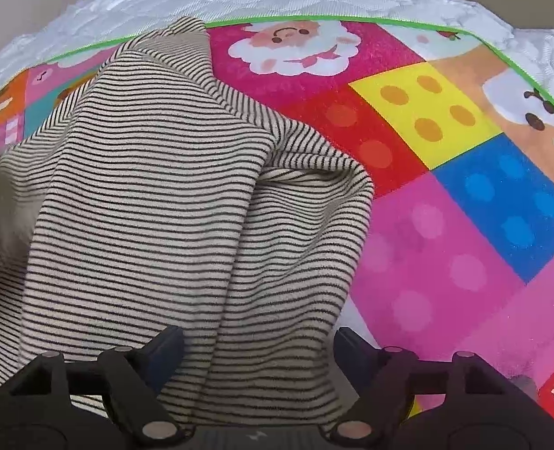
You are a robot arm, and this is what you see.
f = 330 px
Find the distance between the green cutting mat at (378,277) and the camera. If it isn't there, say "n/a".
n/a
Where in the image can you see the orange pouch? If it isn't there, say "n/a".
n/a
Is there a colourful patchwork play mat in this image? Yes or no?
yes
